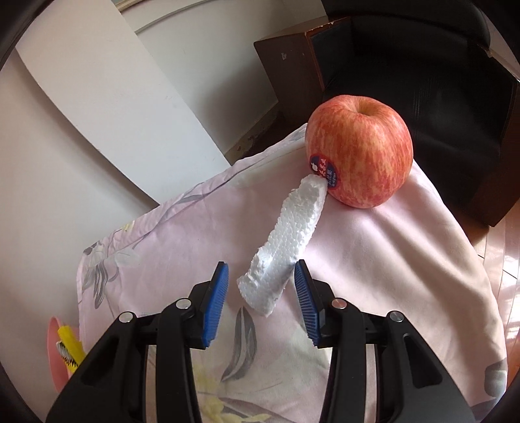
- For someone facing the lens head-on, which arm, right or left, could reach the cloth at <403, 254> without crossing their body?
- left
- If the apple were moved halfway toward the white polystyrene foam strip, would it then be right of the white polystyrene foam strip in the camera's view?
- yes
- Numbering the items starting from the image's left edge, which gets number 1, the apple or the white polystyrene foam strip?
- the white polystyrene foam strip
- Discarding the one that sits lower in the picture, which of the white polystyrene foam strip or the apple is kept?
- the apple
